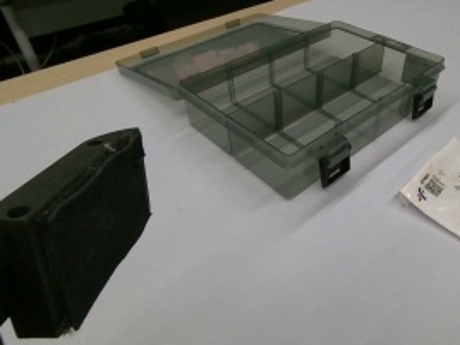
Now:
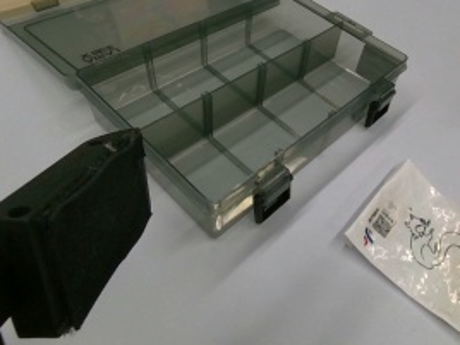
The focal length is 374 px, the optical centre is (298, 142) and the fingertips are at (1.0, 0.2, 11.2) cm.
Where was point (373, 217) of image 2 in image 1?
[425, 180]
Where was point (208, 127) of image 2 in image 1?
[279, 125]
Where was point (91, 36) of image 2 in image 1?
[185, 69]
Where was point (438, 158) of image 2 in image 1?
out of view
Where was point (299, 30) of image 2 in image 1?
[349, 53]
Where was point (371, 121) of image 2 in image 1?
[417, 113]
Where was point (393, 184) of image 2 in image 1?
[441, 156]
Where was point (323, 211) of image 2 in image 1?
[380, 180]
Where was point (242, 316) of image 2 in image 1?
[316, 254]
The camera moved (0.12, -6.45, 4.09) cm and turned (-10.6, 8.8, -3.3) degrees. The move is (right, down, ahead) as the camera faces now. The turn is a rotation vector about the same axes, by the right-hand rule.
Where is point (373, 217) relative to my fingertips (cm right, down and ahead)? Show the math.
Match in image 1: (425, 180)
Lens distortion: small
Without the rotation = (425, 180) rotated by (10.6, -8.8, 3.3) degrees = (363, 116)
Shift in y = 116 - 217 = -101 px
Pixels from centre = 116 - 142 = -26 px
Depth = (focal length * move down - pixels from centre * move ahead) / shift = (374 * (-6.45) - (-26) * 4.09) / (-101) = (-2412.3 - (-106.34)) / (-101) = -2305.96 / (-101) = 22.8 cm
Right of the camera = (x - centre x) * depth / focal length = (373 - 298) * 22.8 / 374 = 4.6 cm
Down from the camera = (y - centre y) * depth / focal length = (217 - 142) * 22.8 / 374 = 4.6 cm
Offset = (right, down, depth) - fingertips = (4.6, 4.6, 22.8) - (1.0, 0.2, 11.2) = (3.6, 4.4, 11.6) cm
Would closing now pinch that exact spot? no
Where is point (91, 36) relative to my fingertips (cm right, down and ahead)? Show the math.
Match in image 1: (185, 69)
Lens distortion: small
Without the rotation = (185, 69) rotated by (10.6, -8.8, 3.3) degrees = (117, -23)
Shift in y = -23 - 36 = -59 px
Pixels from centre = -23 - 142 = -165 px
Depth = (focal length * move down - pixels from centre * move ahead) / shift = (374 * (-6.45) - (-165) * 4.09) / (-59) = (-2412.3 - (-674.85)) / (-59) = -1737.45 / (-59) = 29.4 cm
Right of the camera ≈ -16.4 cm
Down from the camera ≈ -8.4 cm
Offset = (right, down, depth) - fingertips = (-16.4, -8.4, 29.4) - (1.0, 0.2, 11.2) = (-17.4, -8.6, 18.2) cm
Would closing now pinch that exact spot? no
